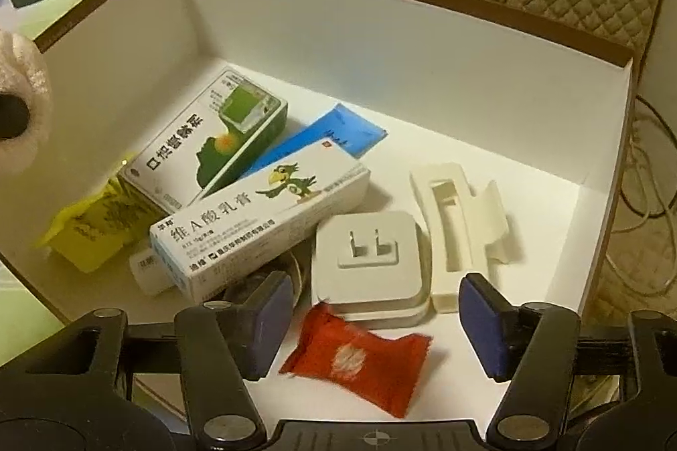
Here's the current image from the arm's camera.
<question>Based on the image, is the long white box @ 257,220 less than 0.09m across? (Y/N)</question>
<answer>Y</answer>
<question>Considering only the image's vertical axis, to reach the red packet, which way does the long white box @ 257,220 need to move?</question>
<answer>Down</answer>
